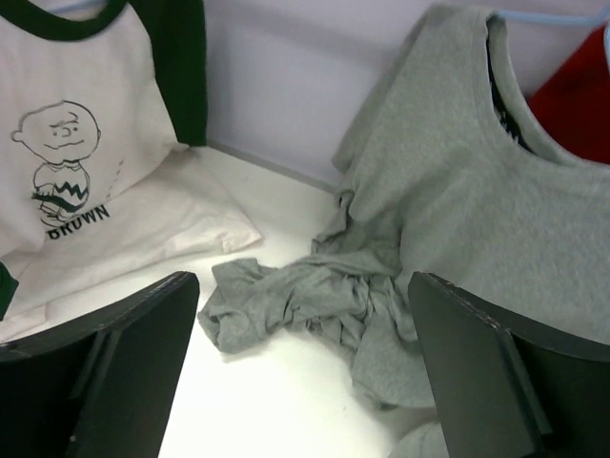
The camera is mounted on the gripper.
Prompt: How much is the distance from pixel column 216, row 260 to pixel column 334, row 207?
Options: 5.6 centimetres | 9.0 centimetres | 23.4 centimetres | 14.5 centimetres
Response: 23.4 centimetres

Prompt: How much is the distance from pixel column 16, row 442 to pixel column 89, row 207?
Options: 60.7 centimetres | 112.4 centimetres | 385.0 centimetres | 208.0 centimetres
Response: 60.7 centimetres

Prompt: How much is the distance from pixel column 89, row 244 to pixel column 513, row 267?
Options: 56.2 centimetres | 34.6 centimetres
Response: 56.2 centimetres

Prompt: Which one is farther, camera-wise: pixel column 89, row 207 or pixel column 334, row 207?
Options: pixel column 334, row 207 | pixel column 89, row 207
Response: pixel column 334, row 207

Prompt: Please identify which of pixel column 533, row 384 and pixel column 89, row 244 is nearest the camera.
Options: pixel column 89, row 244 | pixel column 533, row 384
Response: pixel column 533, row 384

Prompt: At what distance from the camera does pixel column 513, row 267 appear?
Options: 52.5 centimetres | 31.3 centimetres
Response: 31.3 centimetres

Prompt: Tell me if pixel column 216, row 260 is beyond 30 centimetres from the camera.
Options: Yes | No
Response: Yes

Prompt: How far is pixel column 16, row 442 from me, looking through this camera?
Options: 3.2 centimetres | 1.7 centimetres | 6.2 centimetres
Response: 6.2 centimetres

